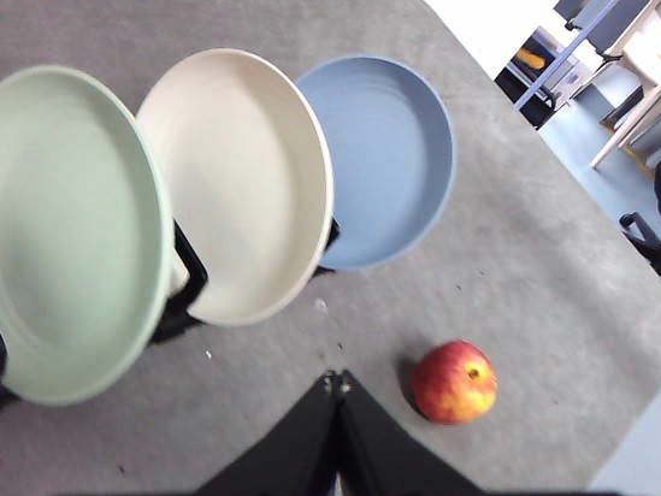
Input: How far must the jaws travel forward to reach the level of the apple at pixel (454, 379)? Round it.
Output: approx. 12 in
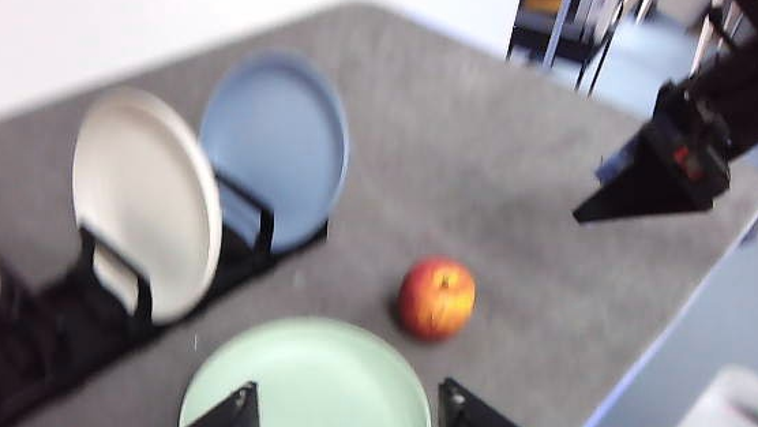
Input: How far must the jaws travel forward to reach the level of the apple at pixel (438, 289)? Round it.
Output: approx. 16 in
